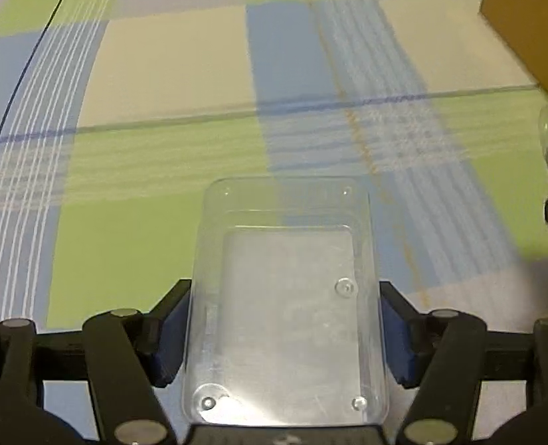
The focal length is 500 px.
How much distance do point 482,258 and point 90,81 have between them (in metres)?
0.346

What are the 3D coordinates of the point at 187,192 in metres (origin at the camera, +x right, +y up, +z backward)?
(-0.058, 0.019, -0.327)

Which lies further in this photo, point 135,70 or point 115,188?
point 135,70

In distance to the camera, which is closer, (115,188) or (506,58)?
(115,188)

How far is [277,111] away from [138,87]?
0.401 ft

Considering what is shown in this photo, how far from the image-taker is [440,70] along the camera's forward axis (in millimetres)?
416

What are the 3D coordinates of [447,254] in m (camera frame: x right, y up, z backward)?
(0.107, -0.021, -0.295)

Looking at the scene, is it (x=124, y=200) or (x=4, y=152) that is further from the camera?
(x=4, y=152)

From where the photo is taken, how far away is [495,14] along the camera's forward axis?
1.481 feet

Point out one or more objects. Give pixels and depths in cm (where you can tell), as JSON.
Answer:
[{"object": "checked cloth", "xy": [165, 66], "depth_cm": 41.5}, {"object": "clear lid", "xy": [288, 299]}]

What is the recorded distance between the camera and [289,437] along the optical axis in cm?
6.4

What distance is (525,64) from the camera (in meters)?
0.419

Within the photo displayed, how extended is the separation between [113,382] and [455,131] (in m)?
0.349

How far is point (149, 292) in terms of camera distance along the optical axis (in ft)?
0.921

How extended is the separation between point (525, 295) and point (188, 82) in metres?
0.307

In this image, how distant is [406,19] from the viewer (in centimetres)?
47.1

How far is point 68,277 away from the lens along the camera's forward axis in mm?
285

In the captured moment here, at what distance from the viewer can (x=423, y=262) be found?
292mm
